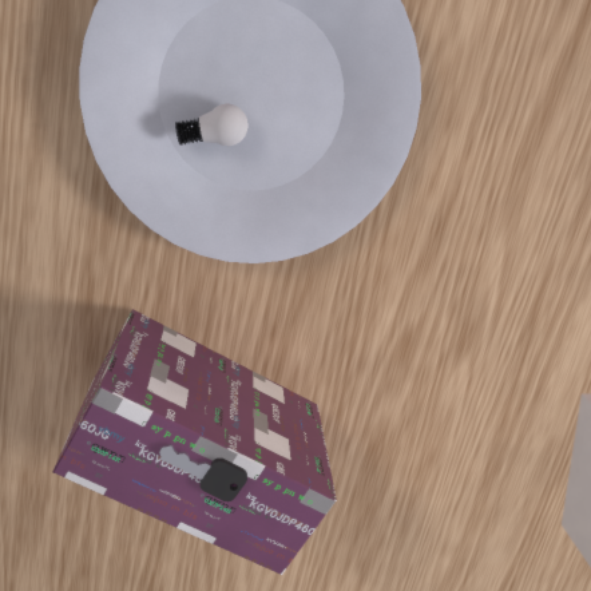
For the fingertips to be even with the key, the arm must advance 201 mm.
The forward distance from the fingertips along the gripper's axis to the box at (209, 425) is 215 mm.
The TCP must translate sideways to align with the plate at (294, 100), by 21 mm right.
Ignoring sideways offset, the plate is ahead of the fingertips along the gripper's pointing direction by 289 mm.
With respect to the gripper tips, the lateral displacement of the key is 21 mm left.
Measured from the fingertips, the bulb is 272 mm away.
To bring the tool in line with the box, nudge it left.
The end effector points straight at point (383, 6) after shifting 61 mm right and 79 mm up.
